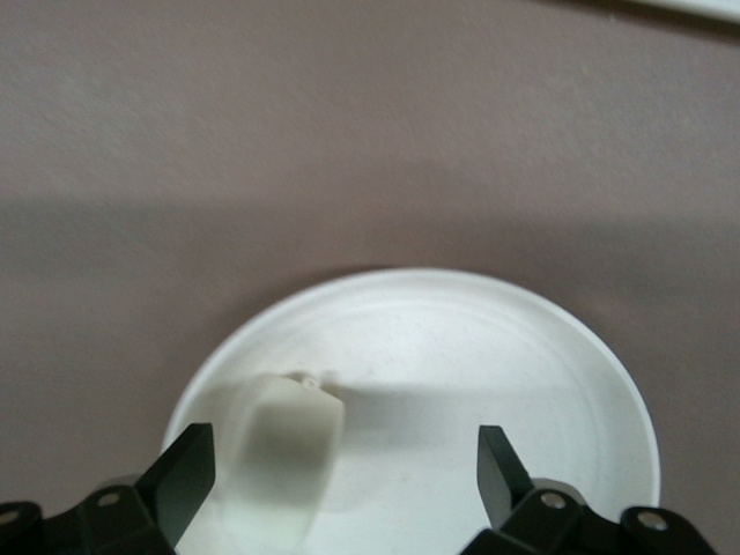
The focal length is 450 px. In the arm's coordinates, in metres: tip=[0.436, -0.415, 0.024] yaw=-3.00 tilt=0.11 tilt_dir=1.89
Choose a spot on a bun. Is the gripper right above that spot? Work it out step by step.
Bun: pixel (289, 434)
Spot straight below the gripper: (346, 433)
Error right in the image ≈ -0.021 m
Error up in the image ≈ 0.004 m
Image right, in the arm's axes = (cos(yaw), sin(yaw)) = (cos(-3.00), sin(-3.00)) = (-0.990, -0.141)
Image up, in the arm's axes = (-sin(yaw), cos(yaw)) = (0.141, -0.990)
Move = error right * image right + error up * image up = -0.021 * (-0.990, -0.141) + 0.004 * (0.141, -0.990) = (0.021, -0.001) m
Goal = tip + move = (0.436, -0.415) + (0.021, -0.001) = (0.457, -0.416) m
Distance to move = sqrt(0.021^2 + (-0.001)^2) = 0.021 m
Lined up (within 0.02 m)? 0.021 >= 0.02, so no
